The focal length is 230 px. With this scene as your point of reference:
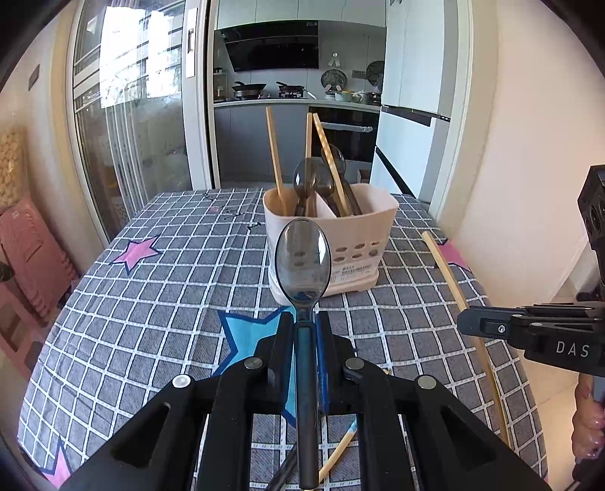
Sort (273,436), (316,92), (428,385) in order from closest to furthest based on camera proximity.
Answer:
(428,385) < (273,436) < (316,92)

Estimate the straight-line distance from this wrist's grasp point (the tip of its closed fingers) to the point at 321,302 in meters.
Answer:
0.182

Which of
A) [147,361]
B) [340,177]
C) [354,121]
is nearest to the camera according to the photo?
[147,361]

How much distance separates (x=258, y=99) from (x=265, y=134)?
365 mm

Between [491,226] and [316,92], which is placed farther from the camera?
[316,92]

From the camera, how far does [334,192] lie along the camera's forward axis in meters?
0.298

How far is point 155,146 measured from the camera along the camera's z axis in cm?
60.3

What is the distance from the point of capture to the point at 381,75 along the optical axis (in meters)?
1.701

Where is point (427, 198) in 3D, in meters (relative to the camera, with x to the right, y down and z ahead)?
(0.382, -0.187, 0.643)

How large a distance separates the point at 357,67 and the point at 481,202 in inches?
84.24

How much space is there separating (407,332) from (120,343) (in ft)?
1.261

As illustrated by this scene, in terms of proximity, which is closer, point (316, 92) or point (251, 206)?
point (251, 206)

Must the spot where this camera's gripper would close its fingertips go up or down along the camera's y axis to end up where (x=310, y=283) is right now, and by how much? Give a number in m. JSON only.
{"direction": "up", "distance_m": 0.021}

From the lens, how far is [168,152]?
61.4cm

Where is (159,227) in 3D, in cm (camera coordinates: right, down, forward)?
(-32.5, -6.9, 44.5)

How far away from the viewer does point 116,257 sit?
0.363m

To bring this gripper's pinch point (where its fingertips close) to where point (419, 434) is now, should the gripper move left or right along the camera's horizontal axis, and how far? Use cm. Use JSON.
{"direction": "right", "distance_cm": 3.5}

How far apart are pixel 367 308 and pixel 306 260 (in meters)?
0.195

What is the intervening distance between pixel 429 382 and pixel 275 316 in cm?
23.9

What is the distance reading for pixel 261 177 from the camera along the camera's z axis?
205.1 centimetres

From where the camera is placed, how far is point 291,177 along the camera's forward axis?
202.1 cm

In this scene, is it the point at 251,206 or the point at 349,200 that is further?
the point at 251,206

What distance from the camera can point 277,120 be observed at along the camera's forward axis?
1.701 metres

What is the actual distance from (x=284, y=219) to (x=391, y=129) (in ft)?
3.421

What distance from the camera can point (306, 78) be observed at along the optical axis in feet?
5.959

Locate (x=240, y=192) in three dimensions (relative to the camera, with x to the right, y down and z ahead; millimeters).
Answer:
(-173, -177, 590)

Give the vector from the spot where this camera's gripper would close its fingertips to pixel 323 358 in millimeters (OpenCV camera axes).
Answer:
(7, 4, -46)
